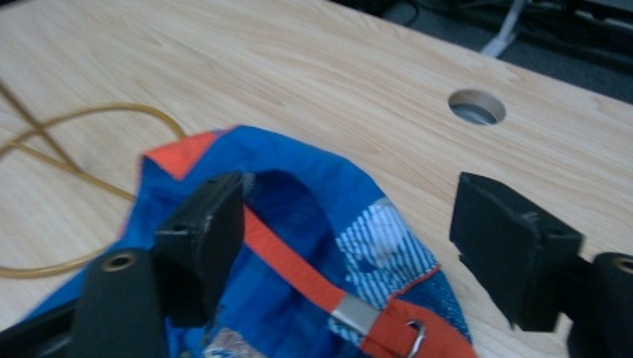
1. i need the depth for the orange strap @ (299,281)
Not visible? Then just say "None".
About 17.3 centimetres
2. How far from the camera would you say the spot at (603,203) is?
About 22.4 centimetres
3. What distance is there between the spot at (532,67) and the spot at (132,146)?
About 153.9 centimetres
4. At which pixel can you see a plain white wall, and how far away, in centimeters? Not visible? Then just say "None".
None
